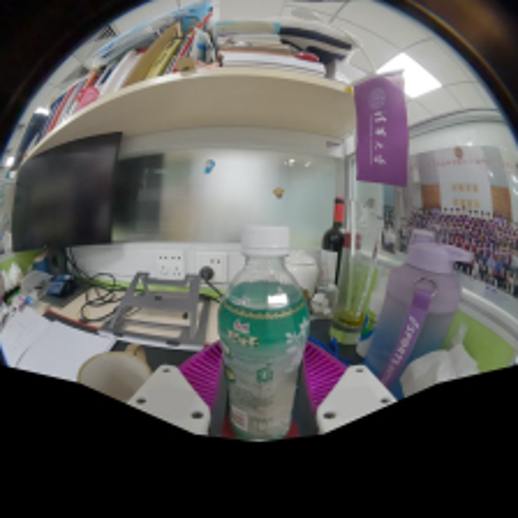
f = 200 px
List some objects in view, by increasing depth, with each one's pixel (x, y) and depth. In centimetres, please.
purple water bottle: [422, 304], 14.2 cm
white ceramic mug: [119, 375], 14.9 cm
purple pennant flag: [382, 137], 20.9 cm
gray laptop stand: [137, 294], 38.9 cm
dark wine bottle: [331, 243], 47.4 cm

